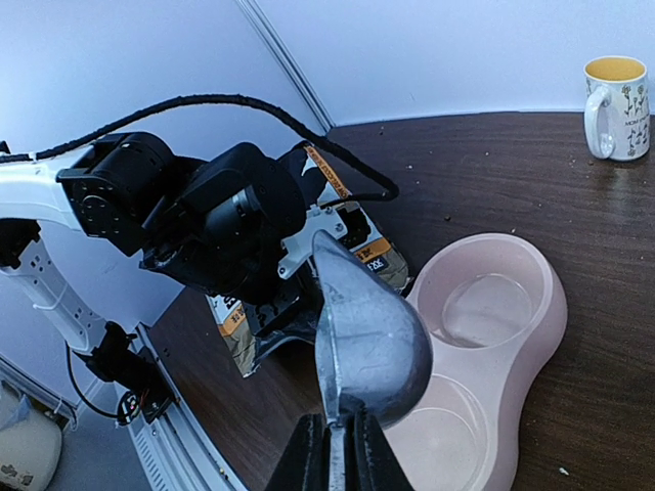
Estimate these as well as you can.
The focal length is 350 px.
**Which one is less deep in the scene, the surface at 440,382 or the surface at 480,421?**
surface at 480,421

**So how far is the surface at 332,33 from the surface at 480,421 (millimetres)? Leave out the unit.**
786

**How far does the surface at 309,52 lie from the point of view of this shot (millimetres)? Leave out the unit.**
788

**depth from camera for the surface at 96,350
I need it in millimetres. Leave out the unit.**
426

